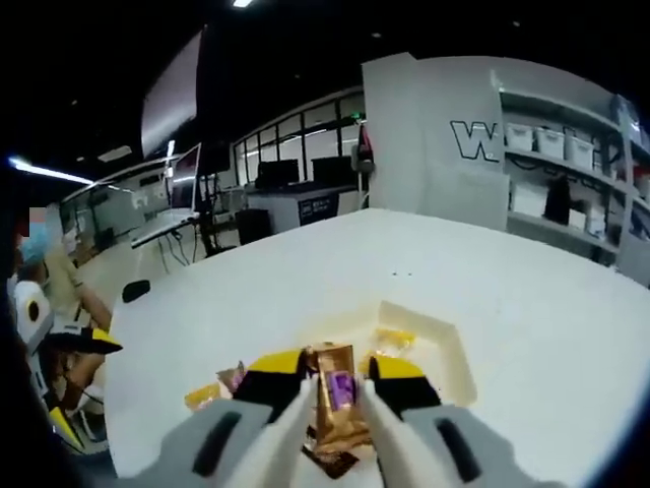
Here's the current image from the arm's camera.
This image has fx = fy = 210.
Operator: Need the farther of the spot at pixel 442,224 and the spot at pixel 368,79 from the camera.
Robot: My answer is the spot at pixel 368,79.
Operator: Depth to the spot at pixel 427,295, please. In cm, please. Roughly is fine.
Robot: The depth is 36 cm.
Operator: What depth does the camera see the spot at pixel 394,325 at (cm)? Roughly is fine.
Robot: It's roughly 28 cm from the lens.
